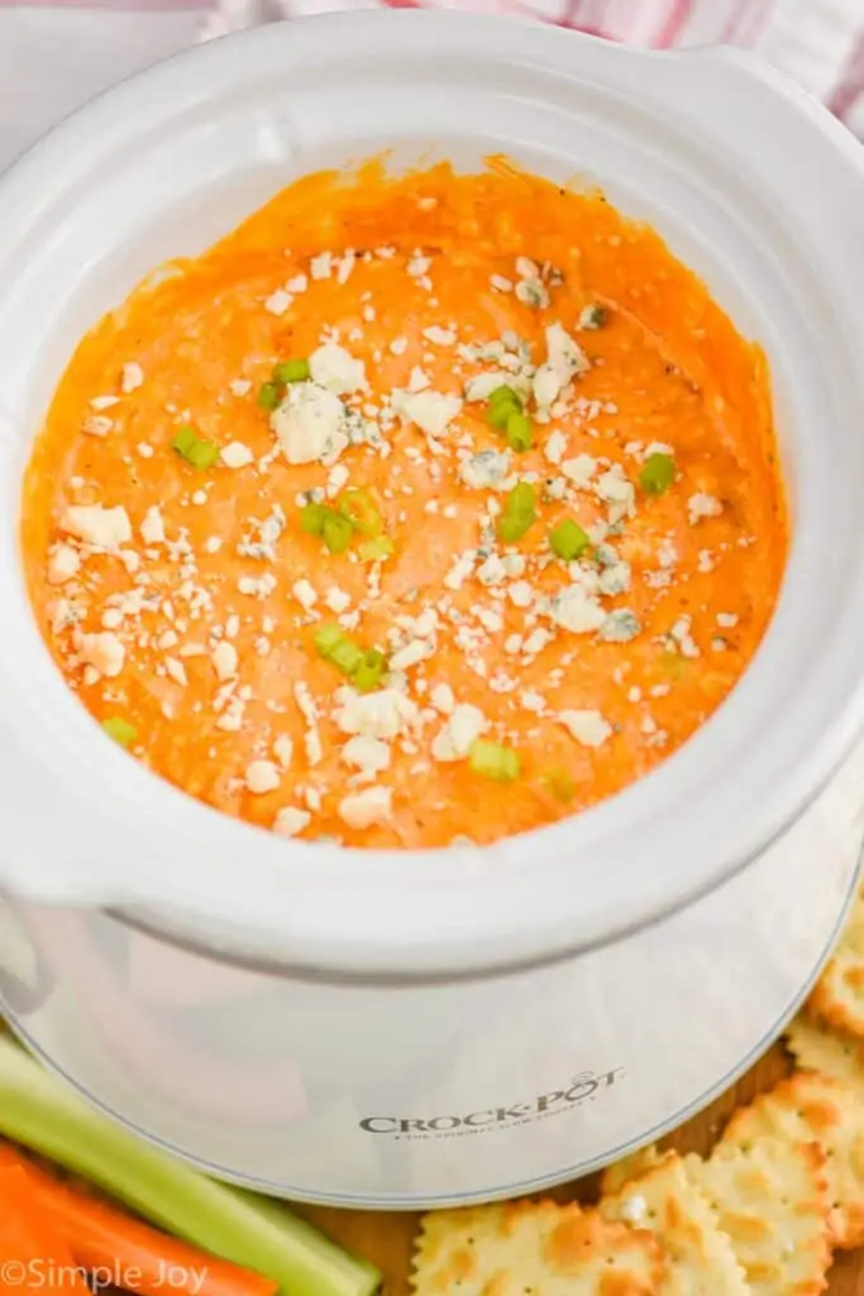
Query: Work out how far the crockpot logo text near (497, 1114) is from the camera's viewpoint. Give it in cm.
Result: 51.3
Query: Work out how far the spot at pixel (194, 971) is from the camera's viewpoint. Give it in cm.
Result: 47.2
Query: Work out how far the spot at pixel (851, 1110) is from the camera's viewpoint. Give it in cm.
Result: 56.0
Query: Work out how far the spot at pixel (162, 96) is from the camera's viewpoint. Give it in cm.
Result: 51.8
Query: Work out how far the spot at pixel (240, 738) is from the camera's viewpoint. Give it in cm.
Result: 50.4
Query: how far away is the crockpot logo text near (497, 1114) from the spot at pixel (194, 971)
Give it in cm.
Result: 7.7
